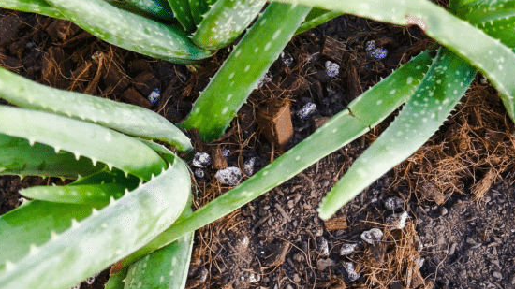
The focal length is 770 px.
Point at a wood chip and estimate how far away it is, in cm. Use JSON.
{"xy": [276, 123], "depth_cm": 36.5}
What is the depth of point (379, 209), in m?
0.371
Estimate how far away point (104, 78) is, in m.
0.385
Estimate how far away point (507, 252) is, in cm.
36.8
